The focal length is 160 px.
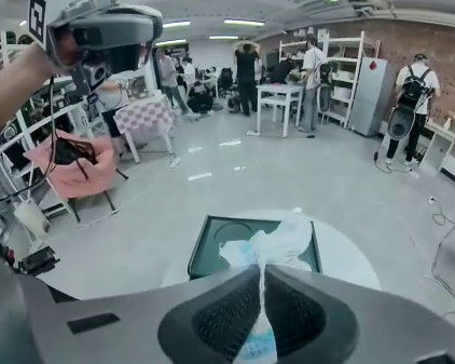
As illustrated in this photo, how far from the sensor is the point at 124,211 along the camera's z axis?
2.019 metres

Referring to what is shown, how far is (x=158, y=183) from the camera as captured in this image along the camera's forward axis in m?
2.405

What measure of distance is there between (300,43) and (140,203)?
6641 mm

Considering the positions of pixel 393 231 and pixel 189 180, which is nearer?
pixel 393 231

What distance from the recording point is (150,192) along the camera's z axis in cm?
225.6

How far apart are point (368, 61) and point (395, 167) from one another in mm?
2692

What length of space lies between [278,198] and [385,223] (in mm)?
1328

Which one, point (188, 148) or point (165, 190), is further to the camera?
point (188, 148)

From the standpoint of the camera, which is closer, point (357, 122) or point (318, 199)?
point (318, 199)

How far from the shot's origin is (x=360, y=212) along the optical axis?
1475 mm

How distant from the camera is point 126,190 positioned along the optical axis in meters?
2.360

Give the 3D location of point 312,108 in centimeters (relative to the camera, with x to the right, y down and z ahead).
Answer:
(183.4, -168.0, 312.7)

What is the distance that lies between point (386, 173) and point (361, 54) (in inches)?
124.83

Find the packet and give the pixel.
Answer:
[276,241]

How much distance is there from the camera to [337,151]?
2.652 m

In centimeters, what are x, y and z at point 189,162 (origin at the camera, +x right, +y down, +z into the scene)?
(-65.3, -32.6, 279.3)

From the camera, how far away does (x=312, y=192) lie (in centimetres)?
186.4

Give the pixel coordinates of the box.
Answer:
(212, 237)

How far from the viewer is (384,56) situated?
2.356 meters
